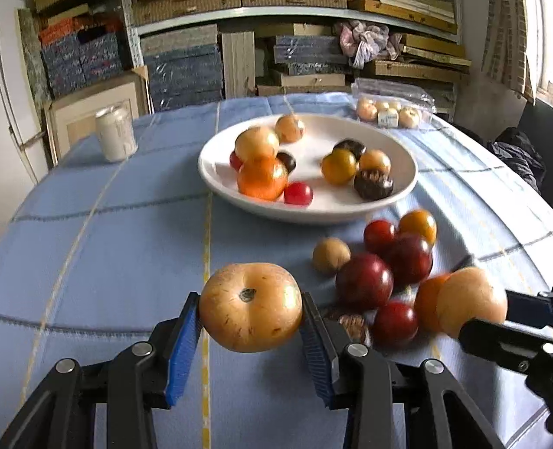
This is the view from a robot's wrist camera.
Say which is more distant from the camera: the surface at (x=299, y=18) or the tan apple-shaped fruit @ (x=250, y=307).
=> The surface at (x=299, y=18) is farther.
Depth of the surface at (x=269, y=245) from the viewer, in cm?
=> Looks like 23.1 centimetres.
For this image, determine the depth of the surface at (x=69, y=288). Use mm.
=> 187 millimetres, roughly.
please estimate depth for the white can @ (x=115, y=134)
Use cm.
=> 35.5 centimetres from the camera.
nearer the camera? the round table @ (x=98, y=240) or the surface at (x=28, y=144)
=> It looks like the round table @ (x=98, y=240) is nearer.
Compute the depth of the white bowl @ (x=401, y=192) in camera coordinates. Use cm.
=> The depth is 22.4 centimetres.
